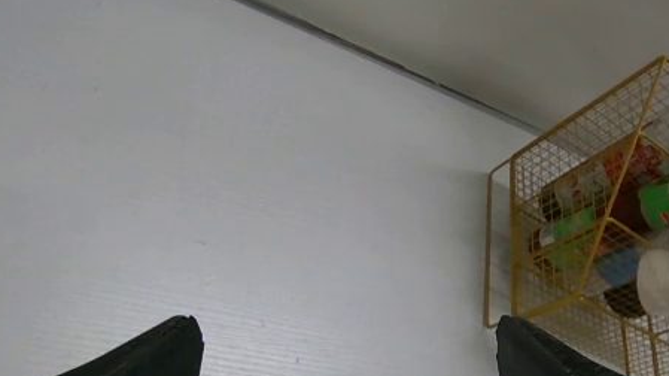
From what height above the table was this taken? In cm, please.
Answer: 41.3 cm.
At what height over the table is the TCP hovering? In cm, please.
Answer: 29.3 cm.
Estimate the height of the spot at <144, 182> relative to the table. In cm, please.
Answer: 0.0 cm.
